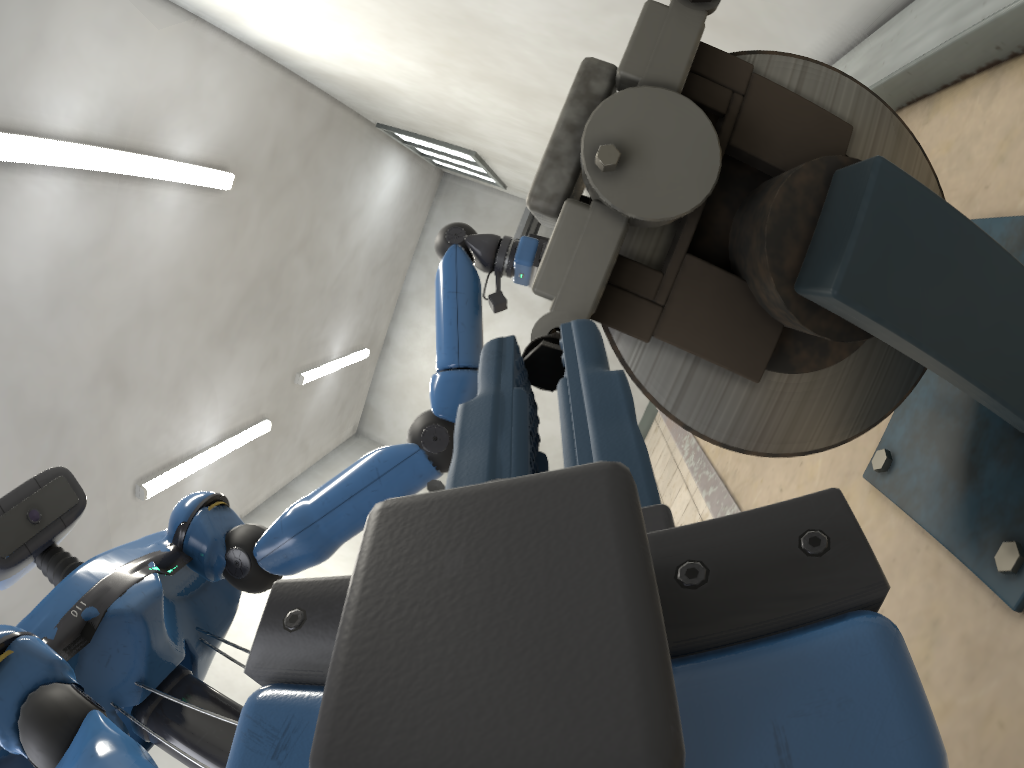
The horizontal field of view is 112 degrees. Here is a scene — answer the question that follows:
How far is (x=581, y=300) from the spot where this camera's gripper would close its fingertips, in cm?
7.3

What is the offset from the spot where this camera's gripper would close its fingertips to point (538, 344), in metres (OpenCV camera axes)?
(-0.003, -0.007, 0.004)

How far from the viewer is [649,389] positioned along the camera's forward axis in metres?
0.28

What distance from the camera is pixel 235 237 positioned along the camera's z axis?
2.13 meters

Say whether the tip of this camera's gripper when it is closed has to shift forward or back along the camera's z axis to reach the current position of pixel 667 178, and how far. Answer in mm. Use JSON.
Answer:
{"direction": "forward", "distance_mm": 40}

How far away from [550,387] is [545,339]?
0.02 m

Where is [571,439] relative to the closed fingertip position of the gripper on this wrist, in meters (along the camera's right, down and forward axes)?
(0.001, 0.017, -0.050)

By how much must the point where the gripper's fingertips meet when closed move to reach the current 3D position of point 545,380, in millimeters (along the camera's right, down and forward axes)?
(-1, 4, -3)

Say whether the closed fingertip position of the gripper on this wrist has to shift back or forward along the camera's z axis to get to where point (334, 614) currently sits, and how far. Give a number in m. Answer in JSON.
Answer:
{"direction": "back", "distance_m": 0.085}

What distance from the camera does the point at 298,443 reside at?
3845 mm

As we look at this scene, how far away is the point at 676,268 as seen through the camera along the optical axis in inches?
9.46

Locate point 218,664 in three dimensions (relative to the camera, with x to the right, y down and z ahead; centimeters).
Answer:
(-147.9, 141.4, 208.9)

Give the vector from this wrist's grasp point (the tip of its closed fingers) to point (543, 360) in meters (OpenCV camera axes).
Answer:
(-0.002, -0.002, -0.004)

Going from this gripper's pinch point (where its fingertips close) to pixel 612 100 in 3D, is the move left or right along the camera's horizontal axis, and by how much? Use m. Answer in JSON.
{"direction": "right", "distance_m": 0.031}

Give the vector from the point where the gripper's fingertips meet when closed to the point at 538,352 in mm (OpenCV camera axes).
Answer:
(-3, -4, -4)

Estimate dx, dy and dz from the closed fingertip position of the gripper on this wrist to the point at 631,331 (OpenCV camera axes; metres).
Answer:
(0.047, -0.021, 0.092)

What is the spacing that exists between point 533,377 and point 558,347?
0.01 metres

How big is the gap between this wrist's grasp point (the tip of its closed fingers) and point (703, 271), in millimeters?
125

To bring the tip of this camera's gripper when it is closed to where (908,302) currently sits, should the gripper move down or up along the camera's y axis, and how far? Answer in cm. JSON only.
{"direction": "up", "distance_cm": 2.6}
